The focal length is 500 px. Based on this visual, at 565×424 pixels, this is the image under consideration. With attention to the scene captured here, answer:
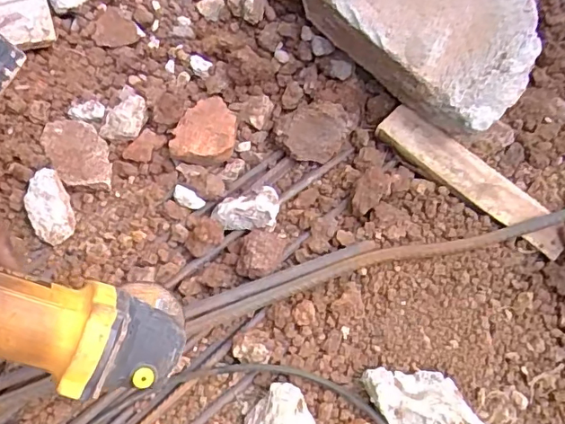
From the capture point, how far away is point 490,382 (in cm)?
53.0

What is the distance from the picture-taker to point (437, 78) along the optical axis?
1.858 ft

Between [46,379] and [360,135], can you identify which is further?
[360,135]

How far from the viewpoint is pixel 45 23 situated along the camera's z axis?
0.610 metres

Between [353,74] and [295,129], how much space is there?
0.373ft

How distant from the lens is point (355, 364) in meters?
0.527

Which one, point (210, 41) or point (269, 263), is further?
point (210, 41)

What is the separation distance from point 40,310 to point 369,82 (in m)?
0.502

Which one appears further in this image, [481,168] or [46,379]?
[481,168]

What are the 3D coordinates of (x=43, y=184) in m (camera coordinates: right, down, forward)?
(-0.277, -0.032, 0.565)

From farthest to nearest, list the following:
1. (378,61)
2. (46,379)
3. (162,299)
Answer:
(378,61)
(46,379)
(162,299)

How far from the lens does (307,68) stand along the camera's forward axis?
2.133 feet

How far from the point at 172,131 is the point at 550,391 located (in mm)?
501

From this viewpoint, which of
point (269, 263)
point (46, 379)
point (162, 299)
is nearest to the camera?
point (162, 299)

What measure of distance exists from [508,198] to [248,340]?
0.349 m

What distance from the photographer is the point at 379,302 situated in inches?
21.64

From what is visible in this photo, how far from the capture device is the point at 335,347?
53.2cm

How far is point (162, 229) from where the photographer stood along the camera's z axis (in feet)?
1.905

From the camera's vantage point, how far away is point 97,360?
1.029 ft

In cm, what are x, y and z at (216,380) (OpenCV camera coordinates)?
(-6.9, 17.4, 51.5)

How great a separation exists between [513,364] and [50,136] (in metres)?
0.584

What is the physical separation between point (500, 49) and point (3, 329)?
549 millimetres

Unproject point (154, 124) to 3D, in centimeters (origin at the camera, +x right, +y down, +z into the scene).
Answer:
(-16.1, -11.0, 61.9)
